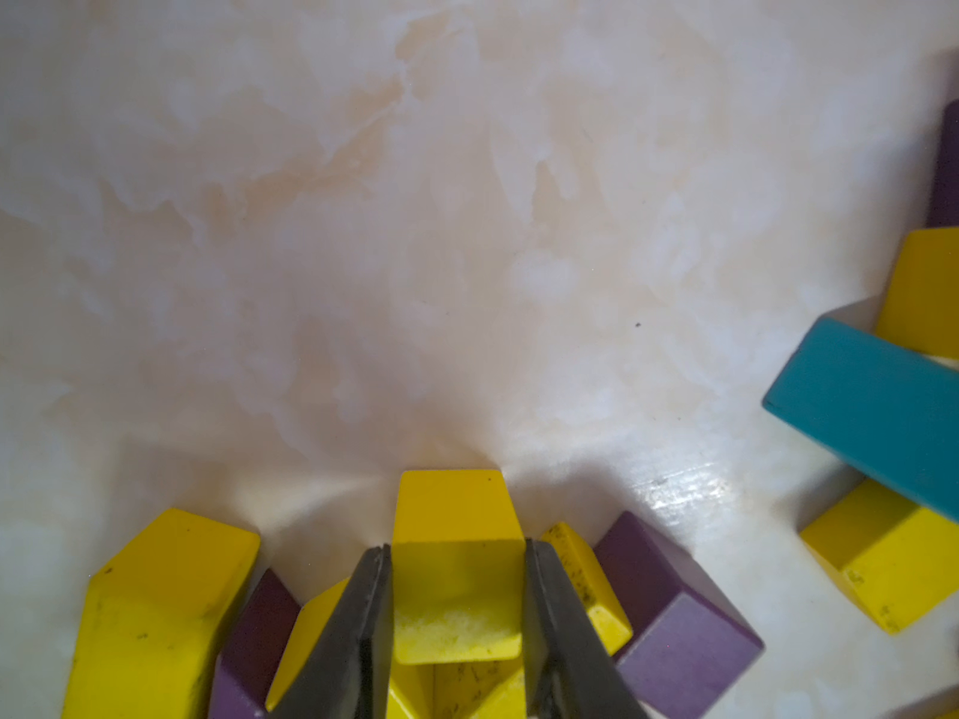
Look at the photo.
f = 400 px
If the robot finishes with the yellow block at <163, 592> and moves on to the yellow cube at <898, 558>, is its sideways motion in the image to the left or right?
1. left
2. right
2
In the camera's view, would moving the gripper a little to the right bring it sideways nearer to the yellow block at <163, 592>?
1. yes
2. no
2
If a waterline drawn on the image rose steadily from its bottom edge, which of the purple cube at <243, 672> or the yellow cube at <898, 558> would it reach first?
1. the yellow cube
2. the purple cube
2
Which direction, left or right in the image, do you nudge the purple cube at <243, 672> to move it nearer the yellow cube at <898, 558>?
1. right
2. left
1
